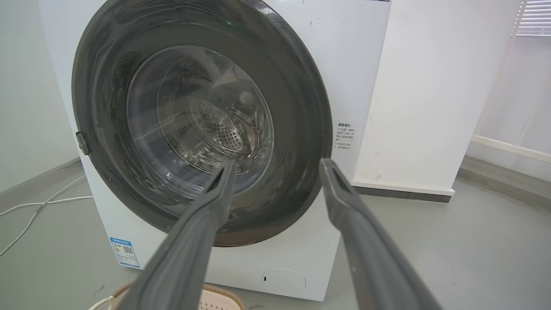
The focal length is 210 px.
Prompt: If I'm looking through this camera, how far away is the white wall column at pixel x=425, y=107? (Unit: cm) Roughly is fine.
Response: 86

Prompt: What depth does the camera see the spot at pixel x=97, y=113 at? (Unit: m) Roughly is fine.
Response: 0.41

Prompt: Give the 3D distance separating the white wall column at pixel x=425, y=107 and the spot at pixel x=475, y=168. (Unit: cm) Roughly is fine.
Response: 75

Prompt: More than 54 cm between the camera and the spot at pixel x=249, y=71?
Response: No.

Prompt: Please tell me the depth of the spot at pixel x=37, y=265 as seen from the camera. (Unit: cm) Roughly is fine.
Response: 66

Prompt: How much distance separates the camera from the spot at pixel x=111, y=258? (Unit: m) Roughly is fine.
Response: 0.70

